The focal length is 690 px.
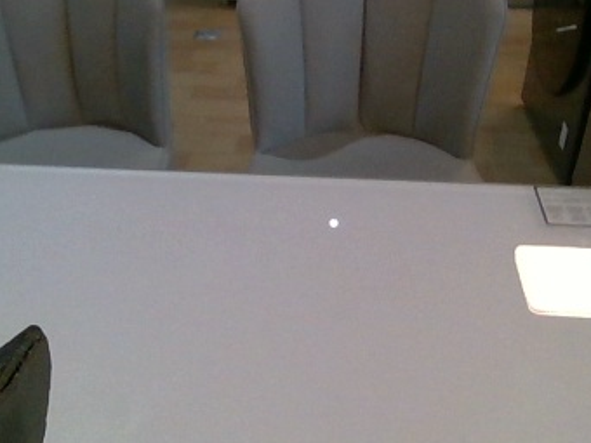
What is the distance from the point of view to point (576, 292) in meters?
0.652

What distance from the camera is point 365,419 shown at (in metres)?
0.523

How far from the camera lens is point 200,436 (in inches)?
19.96

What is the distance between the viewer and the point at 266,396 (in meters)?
0.541

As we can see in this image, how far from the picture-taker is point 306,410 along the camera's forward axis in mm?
530

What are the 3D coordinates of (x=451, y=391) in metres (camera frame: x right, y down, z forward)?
(0.121, 0.133, 0.548)

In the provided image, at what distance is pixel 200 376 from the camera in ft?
1.832

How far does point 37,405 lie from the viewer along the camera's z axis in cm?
9.5

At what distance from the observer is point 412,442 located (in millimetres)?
506

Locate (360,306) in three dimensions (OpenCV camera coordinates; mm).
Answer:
(59, 77, 633)

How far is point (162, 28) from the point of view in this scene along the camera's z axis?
1.222m

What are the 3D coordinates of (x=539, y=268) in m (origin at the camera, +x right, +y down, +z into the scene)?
(0.237, 0.045, 0.680)
